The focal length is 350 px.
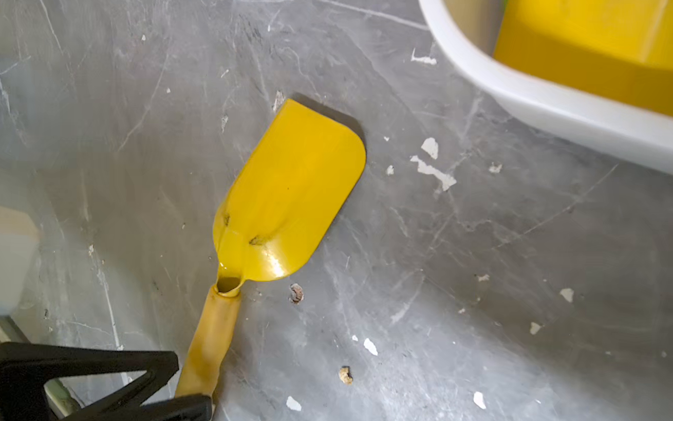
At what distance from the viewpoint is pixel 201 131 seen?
24.1 cm

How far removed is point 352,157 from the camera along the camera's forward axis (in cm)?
17.7

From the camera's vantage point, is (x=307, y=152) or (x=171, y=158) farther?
(x=171, y=158)

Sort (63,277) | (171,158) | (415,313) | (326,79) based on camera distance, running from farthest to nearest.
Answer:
(63,277)
(171,158)
(326,79)
(415,313)

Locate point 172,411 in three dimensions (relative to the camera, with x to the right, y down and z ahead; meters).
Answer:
(-0.079, 0.091, 0.161)

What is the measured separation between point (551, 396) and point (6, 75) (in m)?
0.533

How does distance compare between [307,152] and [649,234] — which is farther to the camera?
[307,152]

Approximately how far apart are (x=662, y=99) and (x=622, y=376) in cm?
9.1

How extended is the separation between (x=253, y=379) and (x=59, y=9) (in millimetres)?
352

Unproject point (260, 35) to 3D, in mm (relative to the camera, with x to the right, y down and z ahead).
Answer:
(-45, -96, 221)

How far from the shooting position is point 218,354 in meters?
0.191

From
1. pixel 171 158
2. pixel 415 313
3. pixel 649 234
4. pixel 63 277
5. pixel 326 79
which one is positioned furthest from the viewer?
pixel 63 277

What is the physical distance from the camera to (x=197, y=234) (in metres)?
0.236

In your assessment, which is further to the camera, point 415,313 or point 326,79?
point 326,79

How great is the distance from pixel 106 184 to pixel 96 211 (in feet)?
0.078

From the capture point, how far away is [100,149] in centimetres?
29.7

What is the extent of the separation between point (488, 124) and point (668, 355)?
0.105 metres

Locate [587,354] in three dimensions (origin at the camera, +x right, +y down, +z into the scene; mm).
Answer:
(98, 53, 127)

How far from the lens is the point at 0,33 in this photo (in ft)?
1.292

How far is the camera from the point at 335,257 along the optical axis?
0.184 metres

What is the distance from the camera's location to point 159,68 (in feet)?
0.871

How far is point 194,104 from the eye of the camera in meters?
0.245
